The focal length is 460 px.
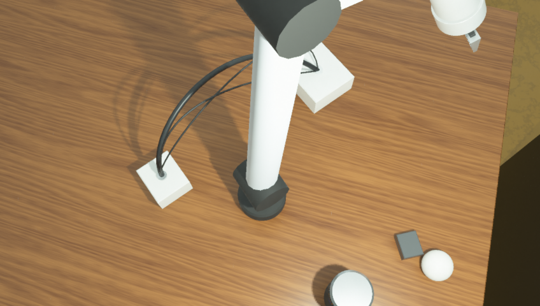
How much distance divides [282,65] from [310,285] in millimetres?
525

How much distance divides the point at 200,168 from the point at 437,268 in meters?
0.502

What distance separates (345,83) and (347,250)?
13.90 inches

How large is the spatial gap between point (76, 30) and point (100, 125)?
0.273m

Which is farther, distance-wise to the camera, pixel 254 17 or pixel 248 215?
pixel 248 215

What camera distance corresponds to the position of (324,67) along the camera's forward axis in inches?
39.59

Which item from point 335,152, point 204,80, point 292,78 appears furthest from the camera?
point 335,152

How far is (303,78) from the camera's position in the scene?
99.6 centimetres

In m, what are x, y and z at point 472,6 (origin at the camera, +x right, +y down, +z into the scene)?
(0.320, -0.231, 0.729)

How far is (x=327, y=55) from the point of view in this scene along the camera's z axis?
1.018m

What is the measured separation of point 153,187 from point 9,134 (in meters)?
0.370

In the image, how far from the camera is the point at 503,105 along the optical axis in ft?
3.358

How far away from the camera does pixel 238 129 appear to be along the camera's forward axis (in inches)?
39.70

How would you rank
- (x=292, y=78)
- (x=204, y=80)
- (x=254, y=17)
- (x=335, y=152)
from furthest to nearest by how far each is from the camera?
(x=335, y=152) > (x=204, y=80) > (x=292, y=78) > (x=254, y=17)

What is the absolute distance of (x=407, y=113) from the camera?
3.341 feet

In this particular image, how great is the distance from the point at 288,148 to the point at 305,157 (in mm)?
41

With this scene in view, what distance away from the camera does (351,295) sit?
766 millimetres

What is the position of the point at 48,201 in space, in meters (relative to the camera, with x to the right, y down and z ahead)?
(-0.457, 0.100, 0.950)

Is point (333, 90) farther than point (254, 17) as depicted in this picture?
Yes

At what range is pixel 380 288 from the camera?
2.874 ft

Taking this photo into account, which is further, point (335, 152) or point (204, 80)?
point (335, 152)

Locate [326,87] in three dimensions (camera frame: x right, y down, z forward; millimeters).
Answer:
(122, -141, 987)

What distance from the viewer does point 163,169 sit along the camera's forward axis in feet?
3.044
